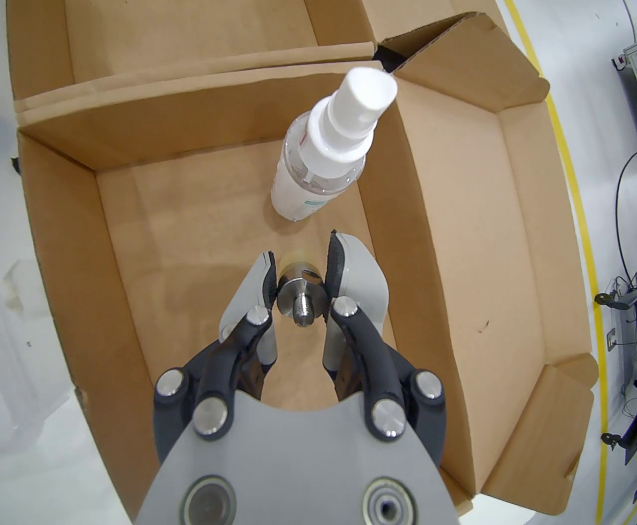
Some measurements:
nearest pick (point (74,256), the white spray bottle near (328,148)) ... The white spray bottle near (328,148).
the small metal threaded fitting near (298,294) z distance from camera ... 104 mm.
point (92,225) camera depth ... 155 mm.
